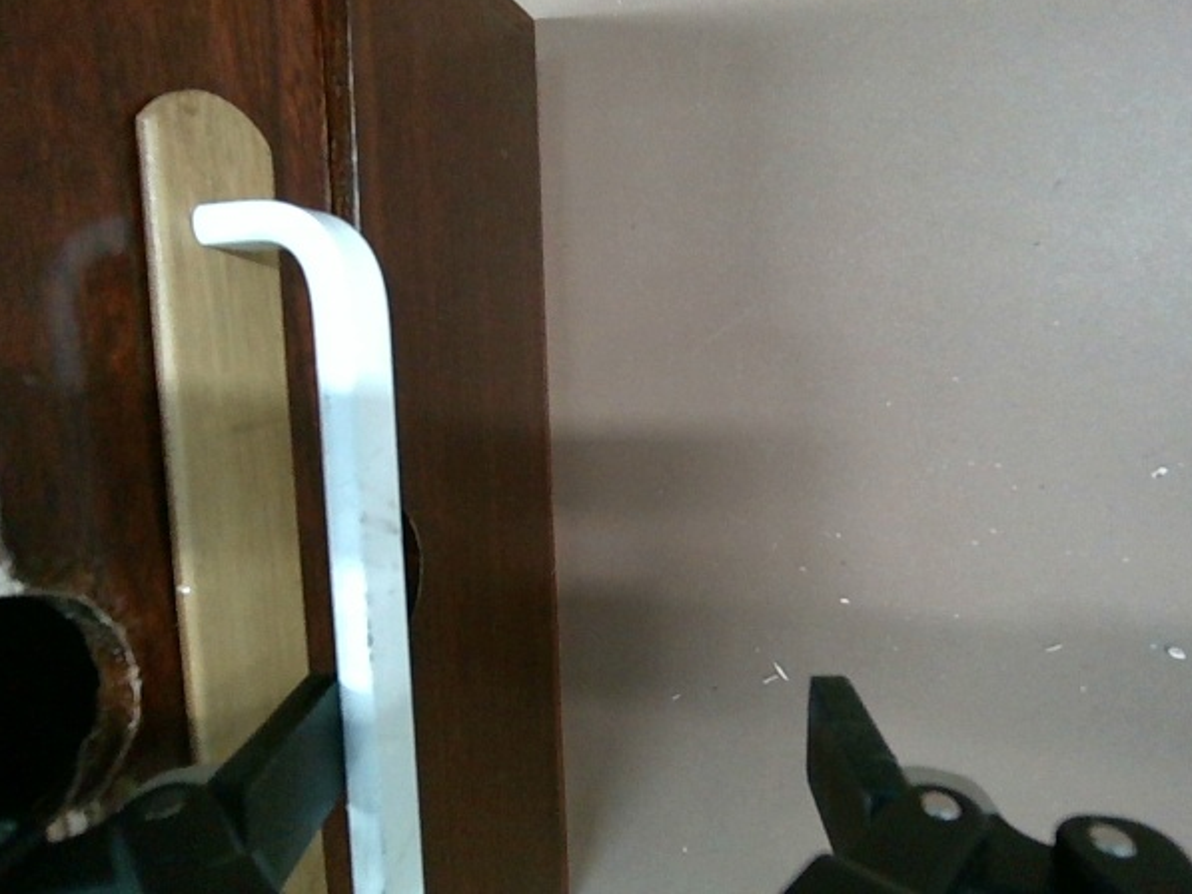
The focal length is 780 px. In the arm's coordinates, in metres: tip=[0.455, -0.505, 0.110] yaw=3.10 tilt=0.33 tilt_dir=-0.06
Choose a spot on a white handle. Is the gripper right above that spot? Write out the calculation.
White handle: at (332, 254)
Spot straight below the gripper: (708, 569)
Gap right in the picture ≈ -0.028 m
Gap up in the picture ≈ 0.094 m
Picture right, in the arm's axes = (cos(yaw), sin(yaw)) = (cos(3.10), sin(3.10)) = (-0.999, 0.042)
Picture up, in the arm's axes = (-sin(yaw), cos(yaw)) = (-0.042, -0.999)
Move = gap right × picture right + gap up × picture up = -0.028 × (-0.999, 0.042) + 0.094 × (-0.042, -0.999) = (0.024, -0.095) m
New position = tip + move = (0.455, -0.505) + (0.024, -0.095) = (0.479, -0.600) m
Length of the move = √(0.024² + (-0.095)²) = 0.098 m
Lined up (within 0.02 m)? 0.098 ≥ 0.02, so no
